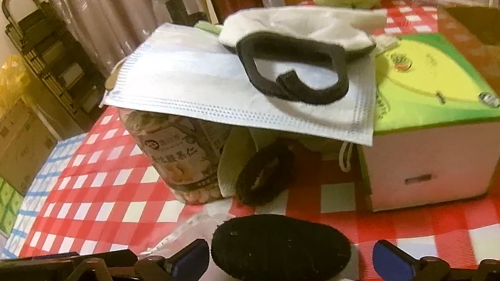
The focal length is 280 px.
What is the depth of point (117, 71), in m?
0.197
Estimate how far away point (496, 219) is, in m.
0.164
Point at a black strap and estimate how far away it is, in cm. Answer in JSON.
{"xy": [295, 44], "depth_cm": 15.1}
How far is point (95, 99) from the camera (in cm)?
186.8
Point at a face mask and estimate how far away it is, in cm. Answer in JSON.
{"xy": [231, 86], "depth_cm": 15.2}
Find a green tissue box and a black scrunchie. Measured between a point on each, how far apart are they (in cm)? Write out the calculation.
Green tissue box: pixel (433, 105), depth ≈ 13.7 cm
Black scrunchie: pixel (263, 175), depth ≈ 22.6 cm
Gap across the image ≈ 10.8 cm
Depth gap = 22.6 − 13.7 = 8.9 cm
Total distance = √(gap across the image² + depth gap²) = √(10.8² + 8.9²) = 14.0 cm
